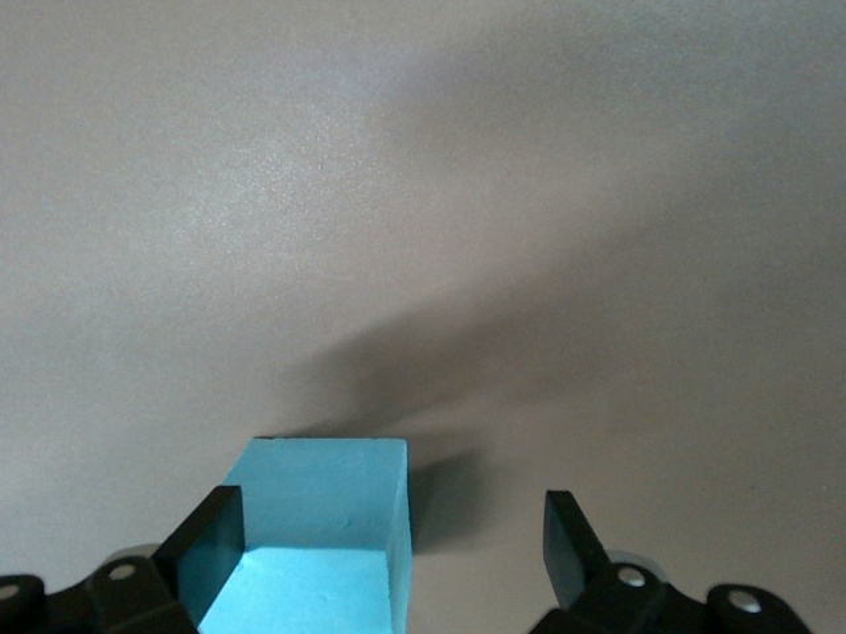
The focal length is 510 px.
The gripper needs to line up with the light blue block @ x=324, y=567; what side-to-side move does that take?
left: 1.9 cm

Up or down, and how much, to bring the fingers in line with the light blue block @ x=324, y=567 in the wrist camera picture?
down: 0.7 cm

